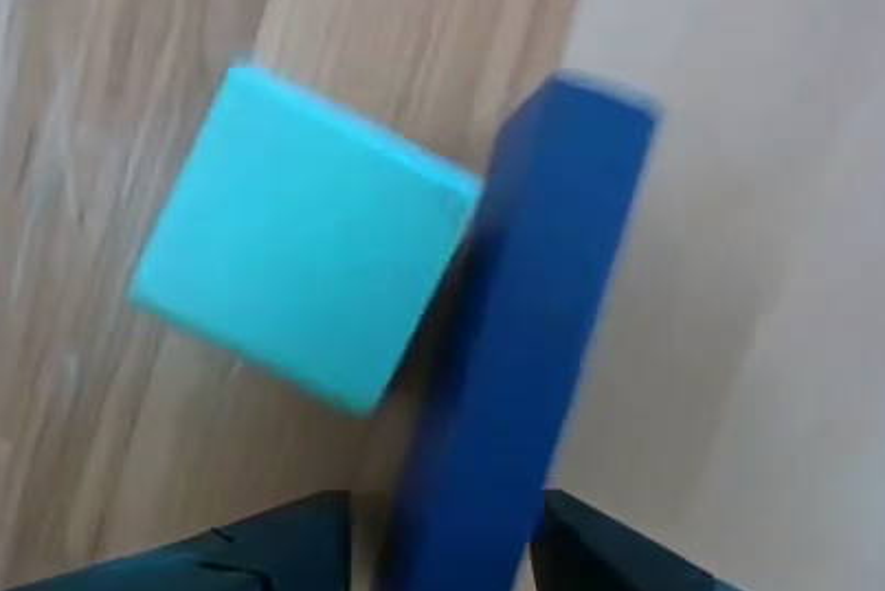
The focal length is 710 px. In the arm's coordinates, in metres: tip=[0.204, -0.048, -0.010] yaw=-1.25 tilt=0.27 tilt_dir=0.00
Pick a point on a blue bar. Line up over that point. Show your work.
Blue bar: pixel (512, 504)
Where the gripper would land: (441, 524)
Offset right in the image ≈ 0.004 m
Offset up in the image ≈ 0.008 m
Image right, in the arm's axes = (cos(yaw), sin(yaw)) = (cos(-1.25), sin(-1.25)) = (0.315, -0.949)
Image up, in the arm's axes = (-sin(yaw), cos(yaw)) = (0.949, 0.315)
Move = offset right × image right + offset up × image up = 0.004 × (0.315, -0.949) + 0.008 × (0.949, 0.315) = (0.009, -0.001) m
Target = tip + move = (0.204, -0.048) + (0.009, -0.001) = (0.213, -0.049) m
Length of the move = √(0.009² + (-0.001)²) = 0.009 m
Lined up before the move (within 0.02 m)? 0.009 < 0.02, so yes
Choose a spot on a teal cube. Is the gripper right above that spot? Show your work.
Teal cube: pixel (304, 240)
Where the gripper would land: (441, 524)
Offset right in the image ≈ -0.021 m
Offset up in the image ≈ 0.040 m
Image right, in the arm's axes = (cos(yaw), sin(yaw)) = (cos(-1.25), sin(-1.25)) = (0.315, -0.949)
Image up, in the arm's axes = (-sin(yaw), cos(yaw)) = (0.949, 0.315)
Move = offset right × image right + offset up × image up = -0.021 × (0.315, -0.949) + 0.040 × (0.949, 0.315) = (0.031, 0.033) m
Target = tip + move = (0.204, -0.048) + (0.031, 0.033) = (0.235, -0.015) m
Length of the move = √(0.031² + 0.033²) = 0.045 m
Lined up (within 0.02 m)? 0.045 ≥ 0.02, so no
